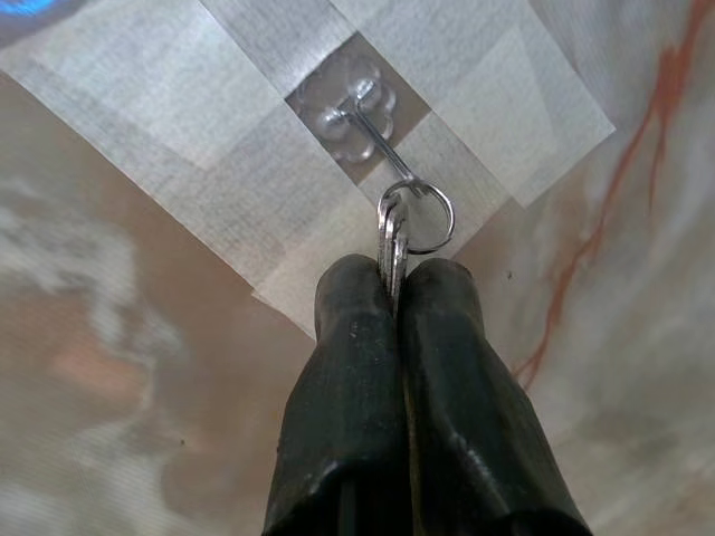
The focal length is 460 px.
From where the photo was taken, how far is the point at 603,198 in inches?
5.25

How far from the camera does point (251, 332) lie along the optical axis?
11.3 centimetres

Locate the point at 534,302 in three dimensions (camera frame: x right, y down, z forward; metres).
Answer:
(0.054, 0.011, 0.139)

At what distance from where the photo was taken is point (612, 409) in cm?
17.3

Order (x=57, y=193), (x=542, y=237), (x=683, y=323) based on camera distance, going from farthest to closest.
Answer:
(x=683, y=323)
(x=542, y=237)
(x=57, y=193)

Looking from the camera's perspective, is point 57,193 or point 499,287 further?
point 499,287

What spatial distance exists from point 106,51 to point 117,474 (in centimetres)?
9.9

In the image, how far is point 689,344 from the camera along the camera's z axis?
6.87 inches

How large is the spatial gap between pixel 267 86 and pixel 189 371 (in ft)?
0.229

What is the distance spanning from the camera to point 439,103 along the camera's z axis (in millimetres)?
106

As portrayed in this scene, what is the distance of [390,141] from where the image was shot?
106mm

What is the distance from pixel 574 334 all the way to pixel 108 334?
13.8 centimetres

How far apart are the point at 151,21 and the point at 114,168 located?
29mm

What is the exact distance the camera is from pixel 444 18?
10.1 cm

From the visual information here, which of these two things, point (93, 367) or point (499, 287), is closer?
point (93, 367)

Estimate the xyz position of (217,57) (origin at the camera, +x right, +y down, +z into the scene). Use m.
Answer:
(-0.028, -0.042, 0.091)

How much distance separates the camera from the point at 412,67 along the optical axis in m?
0.102

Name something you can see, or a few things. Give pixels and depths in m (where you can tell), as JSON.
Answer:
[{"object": "clear hook", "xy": [360, 103]}, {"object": "keys", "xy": [391, 240], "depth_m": 0.105}]
